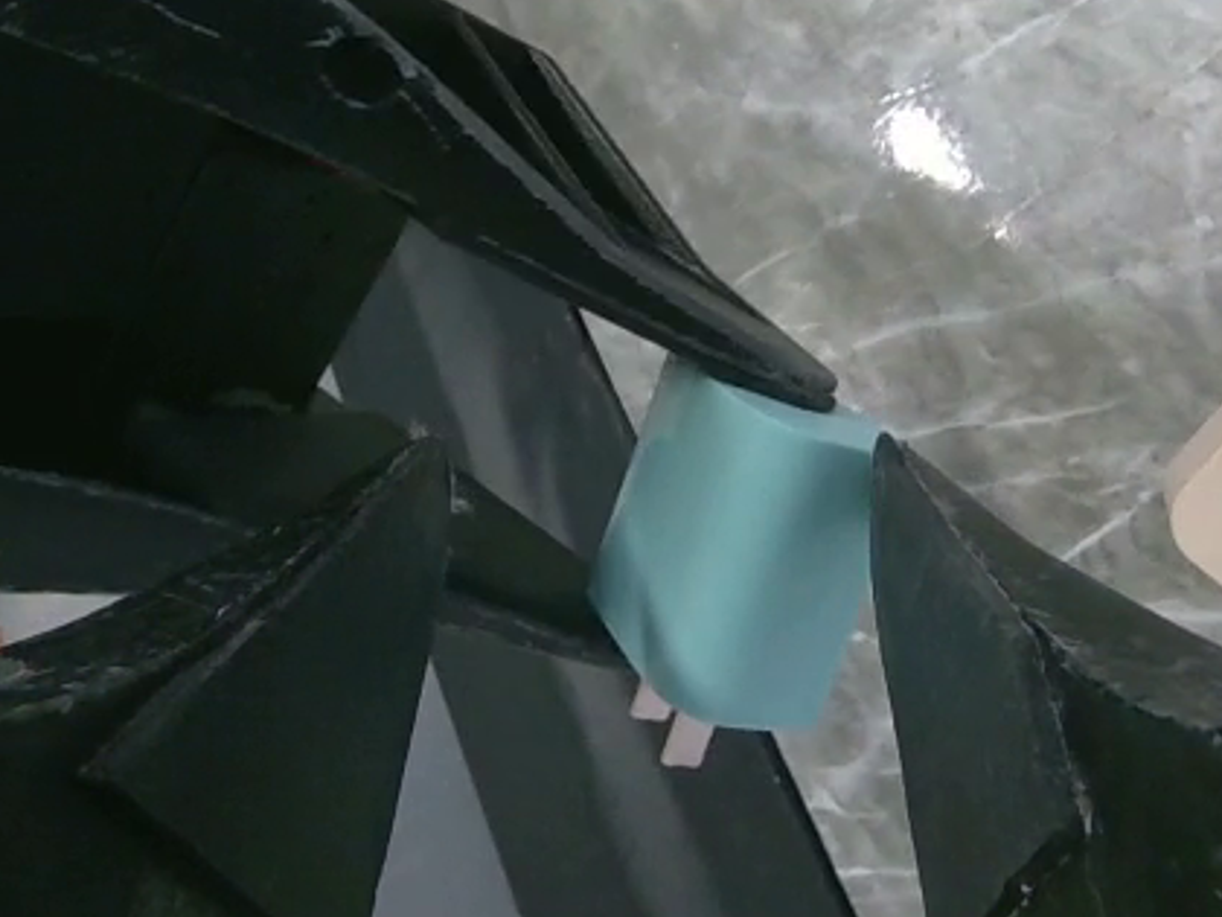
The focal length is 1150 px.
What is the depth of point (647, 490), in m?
0.167
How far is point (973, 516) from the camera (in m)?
0.110
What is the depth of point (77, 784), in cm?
6.3
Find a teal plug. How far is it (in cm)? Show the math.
Position in the image: (734, 563)
Edges: (686, 712), (788, 406)
Size in pixels = sqrt((788 - 686)^2 + (712 - 406)^2) = 323 px
Actual size ≈ 4.3 cm
Distance = focal length * actual size / size in pixels = 1150 * 4.3 / 323 = 15.3 cm
